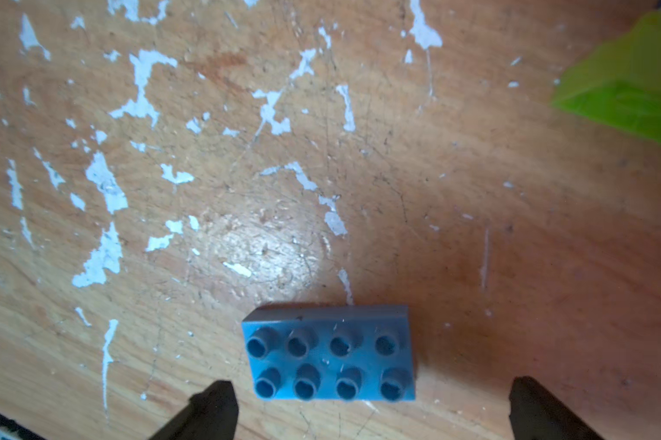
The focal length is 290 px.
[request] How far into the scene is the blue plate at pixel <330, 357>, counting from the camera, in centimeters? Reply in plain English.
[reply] The estimated depth of the blue plate at pixel <330, 357> from the camera is 10.8 cm.
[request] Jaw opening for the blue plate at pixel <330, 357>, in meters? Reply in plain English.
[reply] The estimated width of the blue plate at pixel <330, 357> is 0.034 m.
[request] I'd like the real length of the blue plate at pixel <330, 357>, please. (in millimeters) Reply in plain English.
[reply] In the real world, the longest dimension of the blue plate at pixel <330, 357> is about 62 mm.
